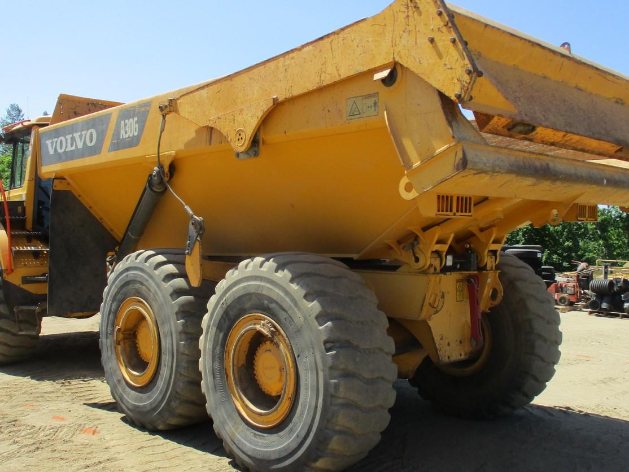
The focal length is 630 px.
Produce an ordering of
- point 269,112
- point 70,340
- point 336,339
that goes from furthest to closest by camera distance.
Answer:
point 70,340 → point 269,112 → point 336,339

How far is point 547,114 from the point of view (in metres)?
3.45

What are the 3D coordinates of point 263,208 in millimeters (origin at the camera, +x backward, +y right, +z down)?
(-4596, -370, -199)

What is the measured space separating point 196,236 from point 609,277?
47.5ft

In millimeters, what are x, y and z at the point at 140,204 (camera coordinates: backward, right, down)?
(-5420, -1484, -272)

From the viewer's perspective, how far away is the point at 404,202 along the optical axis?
12.1 feet

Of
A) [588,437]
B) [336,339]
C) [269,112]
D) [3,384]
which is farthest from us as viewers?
[3,384]

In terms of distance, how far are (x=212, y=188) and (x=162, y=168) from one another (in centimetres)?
49

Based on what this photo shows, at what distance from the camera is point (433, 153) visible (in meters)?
3.02

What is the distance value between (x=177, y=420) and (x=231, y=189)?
1.67 meters

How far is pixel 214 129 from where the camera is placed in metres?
4.44

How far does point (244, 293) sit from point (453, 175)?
1498 millimetres

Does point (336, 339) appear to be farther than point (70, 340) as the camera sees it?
No

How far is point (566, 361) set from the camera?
802cm

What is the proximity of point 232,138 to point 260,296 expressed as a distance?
1093mm

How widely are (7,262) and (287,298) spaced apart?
14.4 feet

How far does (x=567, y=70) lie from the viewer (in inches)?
147

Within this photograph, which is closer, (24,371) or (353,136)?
(353,136)

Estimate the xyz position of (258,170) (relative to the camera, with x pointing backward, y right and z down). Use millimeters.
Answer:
(-4306, -381, -447)

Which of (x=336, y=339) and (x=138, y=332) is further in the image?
(x=138, y=332)

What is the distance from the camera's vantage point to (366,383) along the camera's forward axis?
3.32 m

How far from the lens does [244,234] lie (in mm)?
4935

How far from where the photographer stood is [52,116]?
22.2 ft
